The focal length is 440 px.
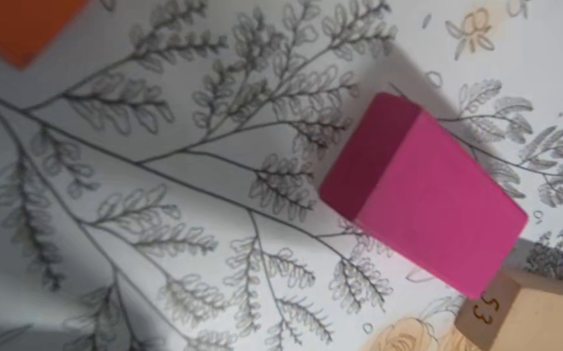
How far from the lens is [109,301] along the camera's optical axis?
0.091 meters

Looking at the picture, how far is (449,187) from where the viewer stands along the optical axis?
4.13 inches

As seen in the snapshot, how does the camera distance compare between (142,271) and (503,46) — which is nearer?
(142,271)

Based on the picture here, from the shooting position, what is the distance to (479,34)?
0.372 ft

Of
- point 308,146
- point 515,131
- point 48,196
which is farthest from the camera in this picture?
point 515,131

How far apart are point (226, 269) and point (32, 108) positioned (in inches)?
2.02

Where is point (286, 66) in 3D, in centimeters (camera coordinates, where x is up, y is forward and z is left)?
(2.1, 9.1, -0.1)

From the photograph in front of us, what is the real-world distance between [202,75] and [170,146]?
0.014m

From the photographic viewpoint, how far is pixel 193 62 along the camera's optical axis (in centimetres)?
8.1

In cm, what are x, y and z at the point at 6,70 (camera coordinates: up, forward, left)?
(1.6, 6.8, 4.3)

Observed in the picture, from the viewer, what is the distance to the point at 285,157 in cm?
9.8

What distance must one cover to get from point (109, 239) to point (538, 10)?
12.3cm

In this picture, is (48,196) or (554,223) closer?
(48,196)

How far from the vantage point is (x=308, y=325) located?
0.120 meters

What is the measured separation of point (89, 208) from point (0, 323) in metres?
0.025

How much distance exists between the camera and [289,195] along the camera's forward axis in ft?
0.336

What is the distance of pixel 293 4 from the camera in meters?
0.087

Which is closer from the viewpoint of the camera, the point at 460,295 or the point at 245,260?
the point at 245,260

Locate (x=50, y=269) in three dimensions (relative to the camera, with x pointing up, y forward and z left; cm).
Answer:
(-1.6, 8.3, 4.3)

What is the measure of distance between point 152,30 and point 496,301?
0.131 m

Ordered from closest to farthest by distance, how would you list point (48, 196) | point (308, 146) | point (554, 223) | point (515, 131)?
point (48, 196)
point (308, 146)
point (515, 131)
point (554, 223)

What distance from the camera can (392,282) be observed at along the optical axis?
13.1 centimetres

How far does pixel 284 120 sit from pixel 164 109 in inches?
1.03
